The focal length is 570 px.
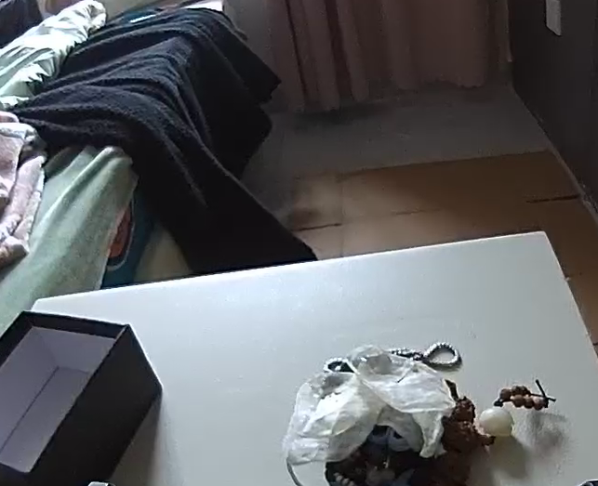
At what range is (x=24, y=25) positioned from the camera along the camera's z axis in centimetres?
165.8

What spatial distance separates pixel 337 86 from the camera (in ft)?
5.487

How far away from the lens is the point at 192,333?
15.91 inches

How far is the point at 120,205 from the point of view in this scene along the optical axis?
745mm

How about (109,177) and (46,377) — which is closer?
(46,377)

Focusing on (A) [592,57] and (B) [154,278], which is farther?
(A) [592,57]

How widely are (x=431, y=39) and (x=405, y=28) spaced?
0.087 metres

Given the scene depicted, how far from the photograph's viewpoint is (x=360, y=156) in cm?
151.6

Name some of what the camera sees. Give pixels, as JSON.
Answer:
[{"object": "box", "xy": [49, 412]}]

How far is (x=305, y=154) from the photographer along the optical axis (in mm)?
1586

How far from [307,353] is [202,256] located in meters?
0.605

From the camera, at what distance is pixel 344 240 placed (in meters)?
1.224

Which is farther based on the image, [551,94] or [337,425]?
[551,94]

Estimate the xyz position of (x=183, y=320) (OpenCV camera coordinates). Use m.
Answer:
(-0.086, 0.056, 0.417)

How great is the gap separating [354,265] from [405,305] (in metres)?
0.060

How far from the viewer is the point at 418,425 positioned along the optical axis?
0.807 feet

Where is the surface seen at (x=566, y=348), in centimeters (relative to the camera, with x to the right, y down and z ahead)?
(16.0, 6.0, 31.2)

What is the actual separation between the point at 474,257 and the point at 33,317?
31.7 cm
